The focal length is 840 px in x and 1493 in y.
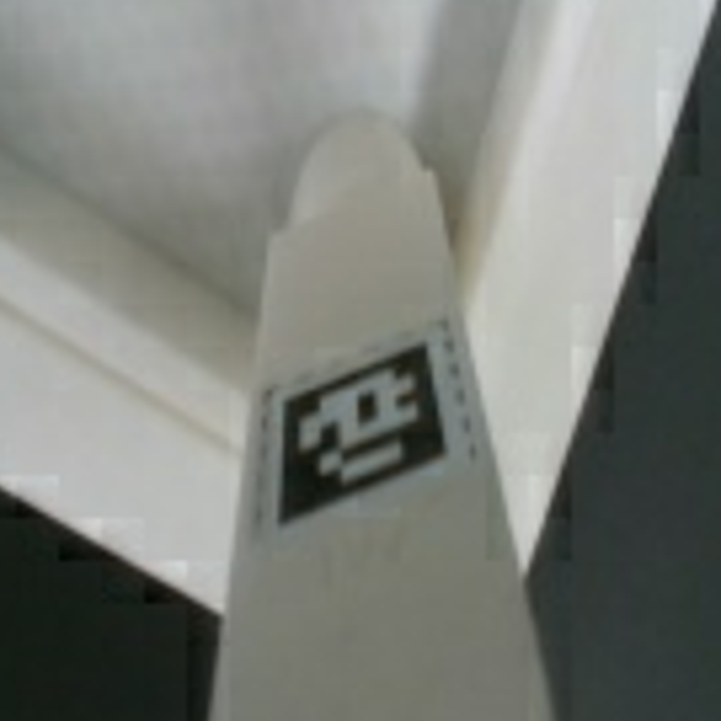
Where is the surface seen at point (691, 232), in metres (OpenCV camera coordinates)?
(0.077, -0.017, 0.196)

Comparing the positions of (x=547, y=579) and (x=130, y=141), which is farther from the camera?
(x=547, y=579)

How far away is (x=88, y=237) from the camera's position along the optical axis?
0.177 metres

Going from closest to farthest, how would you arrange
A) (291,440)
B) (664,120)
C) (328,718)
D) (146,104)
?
(328,718), (291,440), (664,120), (146,104)

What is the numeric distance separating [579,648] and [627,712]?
0.060 feet

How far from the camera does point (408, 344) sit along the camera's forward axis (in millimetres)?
117

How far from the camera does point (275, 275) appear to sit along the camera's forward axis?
14.4 centimetres

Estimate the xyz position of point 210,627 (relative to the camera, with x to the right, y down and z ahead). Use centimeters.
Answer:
(-3.8, 3.8, 21.2)

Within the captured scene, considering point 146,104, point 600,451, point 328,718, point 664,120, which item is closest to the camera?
point 328,718

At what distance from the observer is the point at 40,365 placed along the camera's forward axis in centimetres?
16.2

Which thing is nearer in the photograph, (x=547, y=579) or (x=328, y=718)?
(x=328, y=718)

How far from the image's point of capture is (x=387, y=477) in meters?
0.098

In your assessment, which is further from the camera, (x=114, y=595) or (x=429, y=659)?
(x=114, y=595)

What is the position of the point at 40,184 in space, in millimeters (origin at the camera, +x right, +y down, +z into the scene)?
(-68, -21, 181)

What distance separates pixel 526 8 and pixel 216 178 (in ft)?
0.228

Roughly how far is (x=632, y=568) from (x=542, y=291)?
0.069 m

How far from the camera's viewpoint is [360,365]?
116mm

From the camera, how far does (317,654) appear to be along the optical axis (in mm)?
82

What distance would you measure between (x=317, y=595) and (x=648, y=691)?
162 mm

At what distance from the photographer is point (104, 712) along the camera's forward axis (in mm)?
215

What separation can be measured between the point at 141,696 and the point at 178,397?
69 millimetres

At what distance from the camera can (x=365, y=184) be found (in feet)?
0.535

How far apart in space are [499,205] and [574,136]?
16 millimetres
